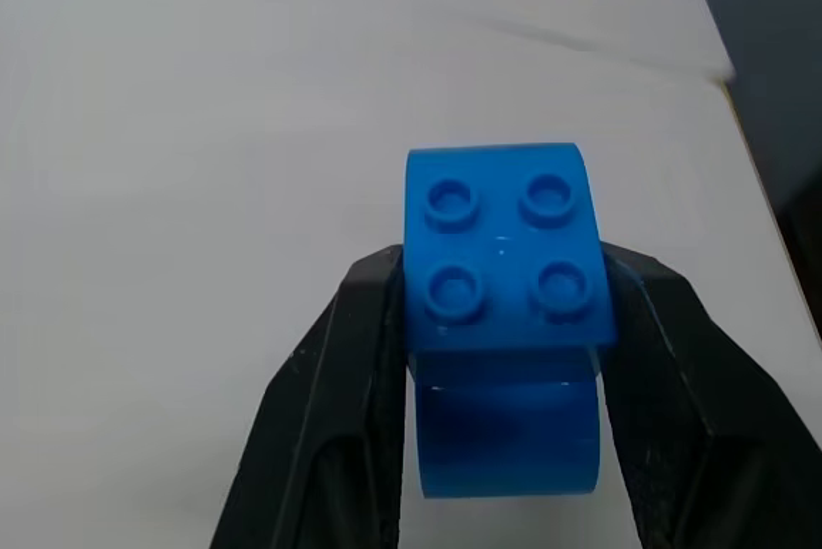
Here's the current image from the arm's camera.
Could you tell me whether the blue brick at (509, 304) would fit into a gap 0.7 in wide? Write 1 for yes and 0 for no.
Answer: 0
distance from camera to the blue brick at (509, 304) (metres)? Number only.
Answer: 0.082
